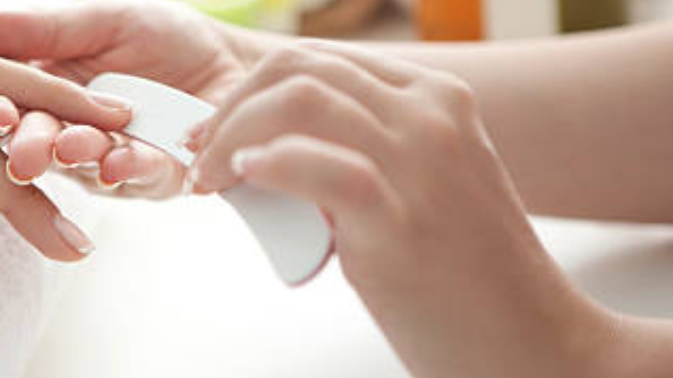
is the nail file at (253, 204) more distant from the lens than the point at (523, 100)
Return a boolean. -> false
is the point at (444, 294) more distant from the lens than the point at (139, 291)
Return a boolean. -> false
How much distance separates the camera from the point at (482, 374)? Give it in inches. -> 24.6 inches
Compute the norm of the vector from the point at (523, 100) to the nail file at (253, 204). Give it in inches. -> 10.9 inches
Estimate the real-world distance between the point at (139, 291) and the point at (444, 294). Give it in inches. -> 12.0 inches
